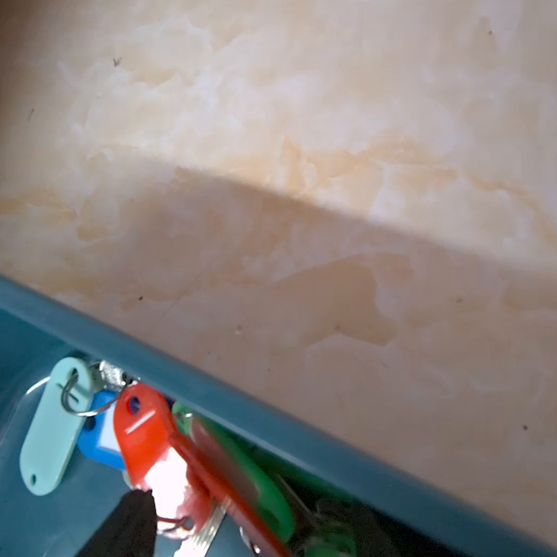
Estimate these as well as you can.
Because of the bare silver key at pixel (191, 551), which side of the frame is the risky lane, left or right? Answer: Left
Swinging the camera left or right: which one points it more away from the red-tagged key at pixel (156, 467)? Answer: Right
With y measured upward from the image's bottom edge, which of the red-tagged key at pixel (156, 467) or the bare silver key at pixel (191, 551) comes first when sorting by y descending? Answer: The red-tagged key
